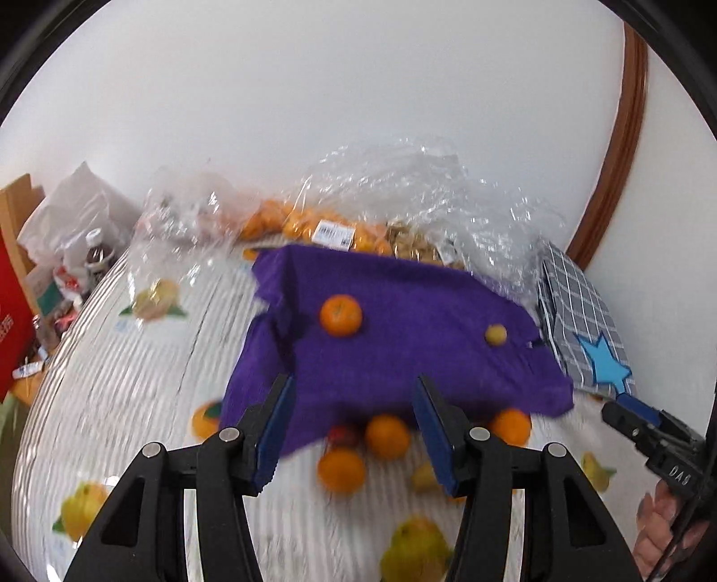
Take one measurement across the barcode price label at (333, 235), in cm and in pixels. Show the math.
Physical size ≈ 5.7 cm
Endpoints: (315, 230), (352, 241)
Size in pixels = √((352 − 315)² + (241 − 230)²) = 39 px
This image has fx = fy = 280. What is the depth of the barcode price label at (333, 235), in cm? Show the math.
Distance = focal length × physical size ÷ size in pixels = 280 × 5.7 ÷ 39 = 40.9 cm
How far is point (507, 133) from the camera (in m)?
0.39
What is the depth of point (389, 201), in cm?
41.9
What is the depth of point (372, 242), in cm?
39.1
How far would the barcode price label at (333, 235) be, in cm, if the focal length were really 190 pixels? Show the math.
Distance = focal length × physical size ÷ size in pixels = 190 × 5.7 ÷ 39 = 27.8 cm
